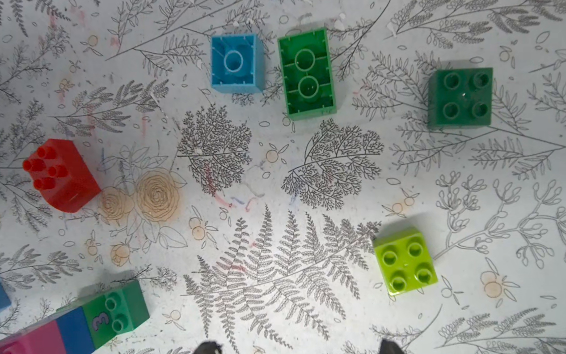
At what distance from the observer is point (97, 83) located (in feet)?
0.829

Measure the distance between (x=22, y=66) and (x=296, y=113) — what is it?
24.4 cm

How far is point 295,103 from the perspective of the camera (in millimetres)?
203

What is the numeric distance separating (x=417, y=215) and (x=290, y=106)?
0.110 m

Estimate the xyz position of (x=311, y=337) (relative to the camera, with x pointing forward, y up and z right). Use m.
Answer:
(0.221, -0.112, 0.022)

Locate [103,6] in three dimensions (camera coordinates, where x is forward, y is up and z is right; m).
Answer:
(0.249, 0.125, -0.141)

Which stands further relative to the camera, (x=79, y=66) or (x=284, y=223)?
(x=79, y=66)

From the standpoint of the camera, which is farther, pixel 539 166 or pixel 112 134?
pixel 112 134

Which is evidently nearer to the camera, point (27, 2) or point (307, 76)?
point (307, 76)

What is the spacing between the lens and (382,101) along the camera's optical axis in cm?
20.5

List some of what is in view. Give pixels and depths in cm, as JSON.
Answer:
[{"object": "red brick", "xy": [62, 175], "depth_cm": 23.9}, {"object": "table", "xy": [522, 197], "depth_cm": 18.8}, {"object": "lime brick", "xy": [405, 259], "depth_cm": 18.6}, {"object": "green oblong brick", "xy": [306, 74], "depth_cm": 19.7}, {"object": "turquoise brick", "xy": [237, 61], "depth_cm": 20.9}, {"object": "dark green brick", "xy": [459, 98], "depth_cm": 17.7}]

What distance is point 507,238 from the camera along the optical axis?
0.190 meters

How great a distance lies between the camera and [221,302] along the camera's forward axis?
23.6 centimetres

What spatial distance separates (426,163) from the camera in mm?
200

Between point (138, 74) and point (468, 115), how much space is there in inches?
9.34

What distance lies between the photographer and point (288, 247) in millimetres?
223

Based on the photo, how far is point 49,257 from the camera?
269 millimetres

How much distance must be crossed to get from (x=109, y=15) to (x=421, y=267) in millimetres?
288
